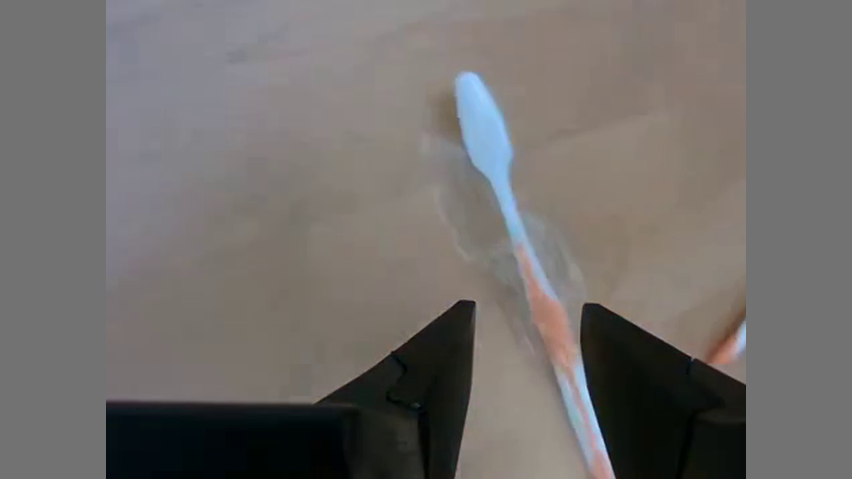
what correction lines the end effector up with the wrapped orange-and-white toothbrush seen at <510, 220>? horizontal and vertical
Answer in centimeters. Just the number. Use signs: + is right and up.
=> 0, 1
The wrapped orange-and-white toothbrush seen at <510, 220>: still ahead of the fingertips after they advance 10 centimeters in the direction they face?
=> No
